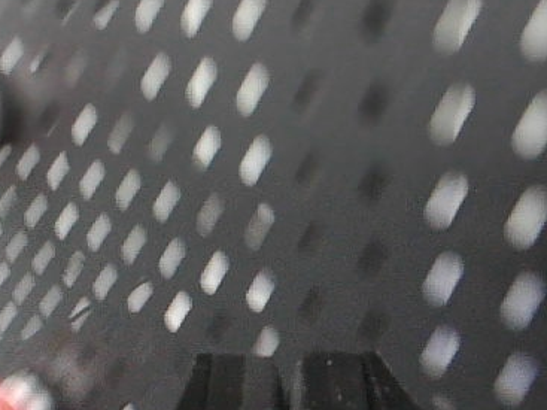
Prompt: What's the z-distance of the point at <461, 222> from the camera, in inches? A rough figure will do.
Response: Approximately 6 in.

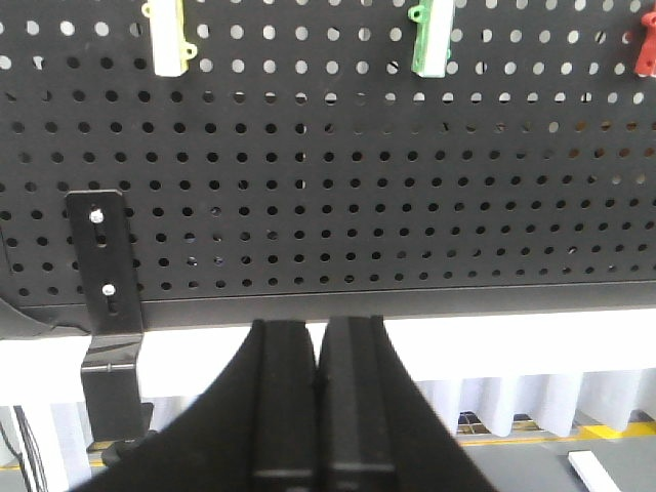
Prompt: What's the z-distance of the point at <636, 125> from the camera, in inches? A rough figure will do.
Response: Approximately 11 in.

